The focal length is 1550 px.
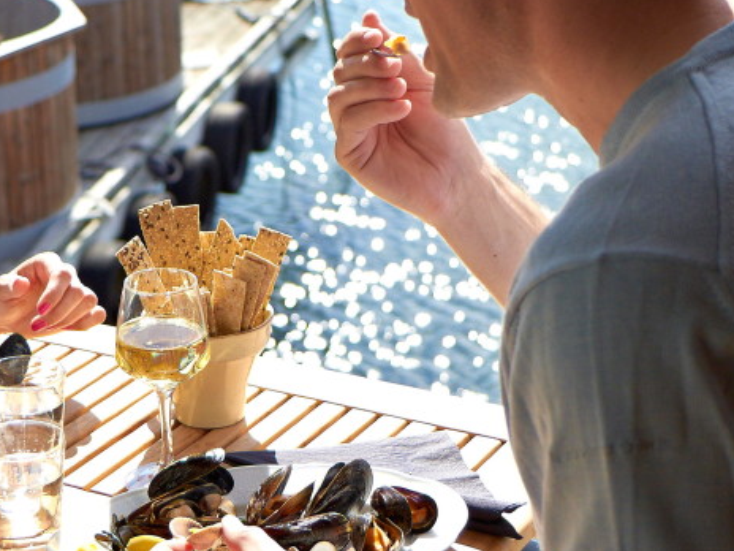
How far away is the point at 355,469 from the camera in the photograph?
1.69 metres

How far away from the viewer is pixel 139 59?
10.8m

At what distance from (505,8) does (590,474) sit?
45 cm

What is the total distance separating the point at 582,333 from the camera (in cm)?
119

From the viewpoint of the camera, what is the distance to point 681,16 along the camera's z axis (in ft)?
4.51

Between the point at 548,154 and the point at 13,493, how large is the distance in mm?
11449

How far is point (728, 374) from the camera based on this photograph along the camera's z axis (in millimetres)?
1174

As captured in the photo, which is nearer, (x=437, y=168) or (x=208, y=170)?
(x=437, y=168)

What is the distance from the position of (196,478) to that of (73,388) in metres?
0.41

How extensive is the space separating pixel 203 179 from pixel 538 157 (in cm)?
322

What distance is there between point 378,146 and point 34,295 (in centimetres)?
52

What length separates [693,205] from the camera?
1.20 m

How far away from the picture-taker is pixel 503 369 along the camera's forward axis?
1310mm

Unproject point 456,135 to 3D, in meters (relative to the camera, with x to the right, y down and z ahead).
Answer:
(0.12, -0.19, 2.07)

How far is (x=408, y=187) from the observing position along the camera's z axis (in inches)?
80.7

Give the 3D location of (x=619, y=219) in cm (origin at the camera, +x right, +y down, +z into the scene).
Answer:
(19, -4, 120)

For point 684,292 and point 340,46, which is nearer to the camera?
point 684,292

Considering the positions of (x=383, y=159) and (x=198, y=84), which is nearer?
(x=383, y=159)

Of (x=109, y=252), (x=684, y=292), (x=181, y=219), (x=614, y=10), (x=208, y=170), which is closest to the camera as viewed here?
(x=684, y=292)

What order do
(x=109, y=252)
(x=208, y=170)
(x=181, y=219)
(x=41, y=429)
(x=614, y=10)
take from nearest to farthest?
(x=614, y=10) → (x=41, y=429) → (x=181, y=219) → (x=109, y=252) → (x=208, y=170)

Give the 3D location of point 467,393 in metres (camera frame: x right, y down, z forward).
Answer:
(0.64, 0.76, 10.19)

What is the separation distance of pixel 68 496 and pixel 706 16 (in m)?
0.88

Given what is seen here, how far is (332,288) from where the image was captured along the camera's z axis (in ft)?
38.3
